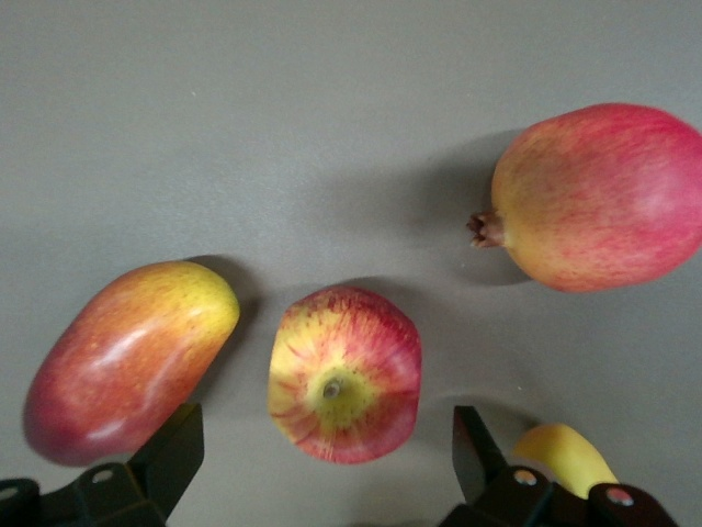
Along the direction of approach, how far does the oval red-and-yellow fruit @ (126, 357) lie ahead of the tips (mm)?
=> Around 16mm.
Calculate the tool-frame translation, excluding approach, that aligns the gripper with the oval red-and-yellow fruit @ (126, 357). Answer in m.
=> Left: 0.086m, up: 0.023m.
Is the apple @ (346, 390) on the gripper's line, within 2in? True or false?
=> True.
